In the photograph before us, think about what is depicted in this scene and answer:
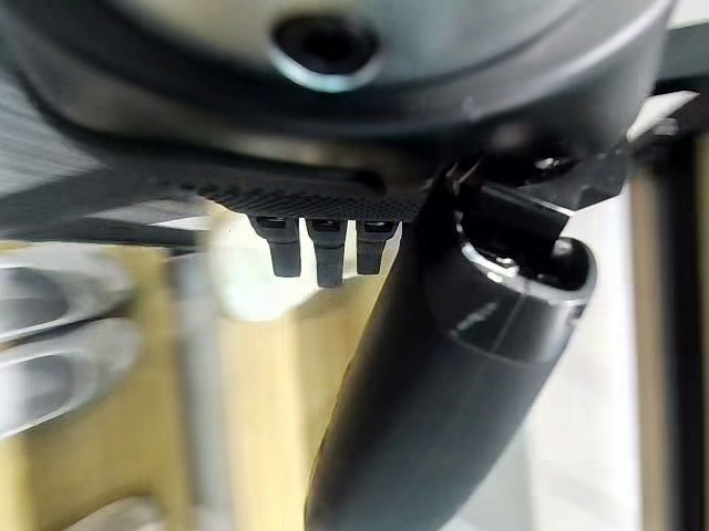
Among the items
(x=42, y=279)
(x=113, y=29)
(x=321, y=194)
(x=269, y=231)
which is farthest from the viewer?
(x=42, y=279)

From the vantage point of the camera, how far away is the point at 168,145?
1.95 inches

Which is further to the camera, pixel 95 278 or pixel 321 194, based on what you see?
pixel 95 278

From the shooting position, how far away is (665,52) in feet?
0.50

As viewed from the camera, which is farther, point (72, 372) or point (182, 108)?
point (72, 372)

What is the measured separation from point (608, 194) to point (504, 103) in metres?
0.04

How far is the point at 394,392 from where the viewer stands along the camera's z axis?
6.8 cm

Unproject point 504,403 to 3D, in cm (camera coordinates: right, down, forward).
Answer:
(2.4, 2.3, 6.1)

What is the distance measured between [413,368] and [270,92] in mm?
51

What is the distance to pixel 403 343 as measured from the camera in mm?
65

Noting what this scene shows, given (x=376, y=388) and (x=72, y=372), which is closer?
(x=376, y=388)

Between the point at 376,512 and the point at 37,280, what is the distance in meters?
0.48

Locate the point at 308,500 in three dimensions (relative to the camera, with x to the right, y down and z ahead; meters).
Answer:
(-0.018, 0.065, 0.098)

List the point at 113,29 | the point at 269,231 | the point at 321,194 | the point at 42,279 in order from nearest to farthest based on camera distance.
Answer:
the point at 113,29
the point at 321,194
the point at 269,231
the point at 42,279

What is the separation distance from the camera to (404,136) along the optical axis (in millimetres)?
49

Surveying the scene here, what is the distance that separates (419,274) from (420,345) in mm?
13

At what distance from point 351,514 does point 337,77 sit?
0.09 meters

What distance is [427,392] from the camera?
0.210ft

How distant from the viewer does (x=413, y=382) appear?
6.5 centimetres

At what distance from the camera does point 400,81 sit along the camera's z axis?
0.04 metres

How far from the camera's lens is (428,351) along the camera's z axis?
6.2 centimetres

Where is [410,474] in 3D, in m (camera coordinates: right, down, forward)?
(0.008, 0.042, 0.071)
